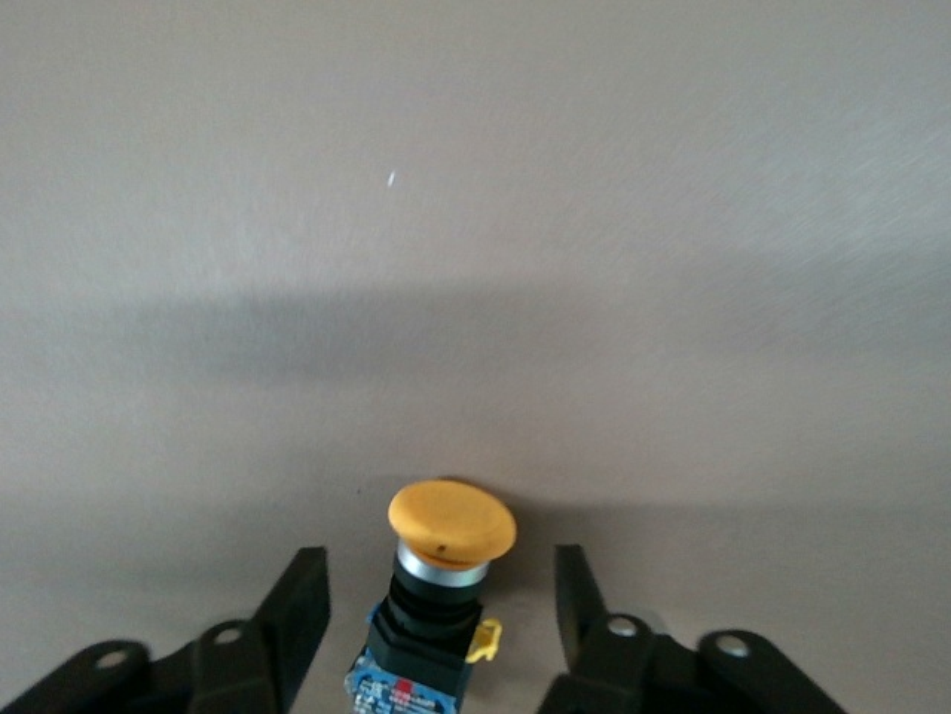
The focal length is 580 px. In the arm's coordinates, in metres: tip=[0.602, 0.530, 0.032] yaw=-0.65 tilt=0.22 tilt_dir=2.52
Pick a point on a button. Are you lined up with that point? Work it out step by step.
Button: pixel (450, 519)
Where the gripper would land: (441, 568)
Gap right in the picture ≈ 0.002 m
Gap up in the picture ≈ 0.012 m
Picture right, in the arm's axes = (cos(yaw), sin(yaw)) = (cos(-0.65), sin(-0.65)) = (0.796, -0.605)
Picture up, in the arm's axes = (-sin(yaw), cos(yaw)) = (0.605, 0.796)
Move = gap right · picture right + gap up · picture up = 0.002 · (0.796, -0.605) + 0.012 · (0.605, 0.796) = (0.009, 0.008) m
New position = tip + move = (0.602, 0.530) + (0.009, 0.008) = (0.611, 0.538) m
Distance to move = √(0.009² + 0.008²) = 0.012 m
Lined up (within 0.02 m)? 0.012 < 0.02, so yes
